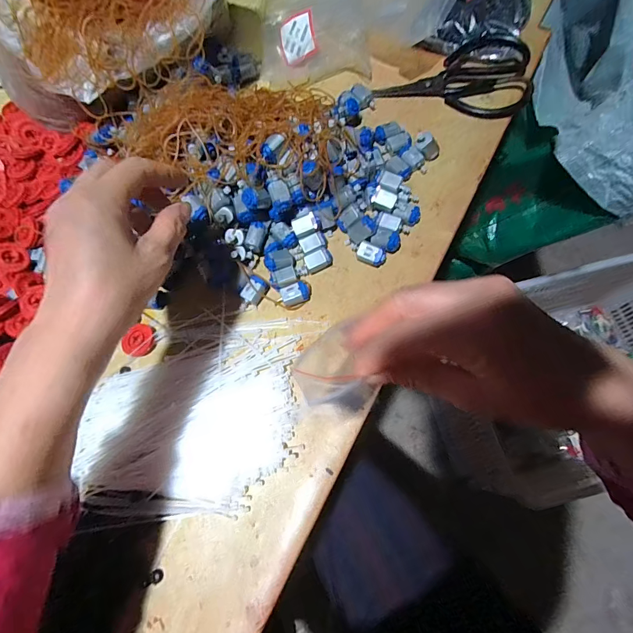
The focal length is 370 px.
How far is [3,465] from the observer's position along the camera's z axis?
17.9 centimetres

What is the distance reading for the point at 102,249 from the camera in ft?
0.705

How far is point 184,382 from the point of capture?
345 mm

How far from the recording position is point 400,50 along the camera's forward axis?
1.550 ft

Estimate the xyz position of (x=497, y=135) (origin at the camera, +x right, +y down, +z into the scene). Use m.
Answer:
(0.206, -0.205, 0.422)

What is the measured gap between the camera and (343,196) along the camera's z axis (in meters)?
0.373

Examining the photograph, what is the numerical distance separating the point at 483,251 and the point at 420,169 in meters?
0.287

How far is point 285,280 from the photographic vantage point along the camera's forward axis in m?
0.366

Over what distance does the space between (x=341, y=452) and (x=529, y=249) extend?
18.73 inches

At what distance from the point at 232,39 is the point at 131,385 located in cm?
46.4

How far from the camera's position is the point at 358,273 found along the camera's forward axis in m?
0.379

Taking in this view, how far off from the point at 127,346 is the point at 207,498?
16.2 centimetres

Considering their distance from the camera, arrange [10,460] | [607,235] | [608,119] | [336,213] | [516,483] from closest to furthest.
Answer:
[10,460] → [336,213] → [608,119] → [516,483] → [607,235]

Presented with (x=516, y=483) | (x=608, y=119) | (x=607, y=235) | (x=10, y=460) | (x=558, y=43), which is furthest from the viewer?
(x=607, y=235)

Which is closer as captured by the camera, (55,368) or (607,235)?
(55,368)

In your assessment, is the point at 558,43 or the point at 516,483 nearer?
the point at 558,43

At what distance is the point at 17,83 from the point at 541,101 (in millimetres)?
657

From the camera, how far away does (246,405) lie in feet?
1.089

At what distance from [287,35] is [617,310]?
1101mm

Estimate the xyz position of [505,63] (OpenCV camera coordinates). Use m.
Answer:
(0.224, -0.300, 0.441)

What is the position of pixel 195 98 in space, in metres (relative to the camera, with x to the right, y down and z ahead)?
(-0.118, -0.213, 0.363)

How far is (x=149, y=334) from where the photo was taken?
0.364 m

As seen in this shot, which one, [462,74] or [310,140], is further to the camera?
[462,74]
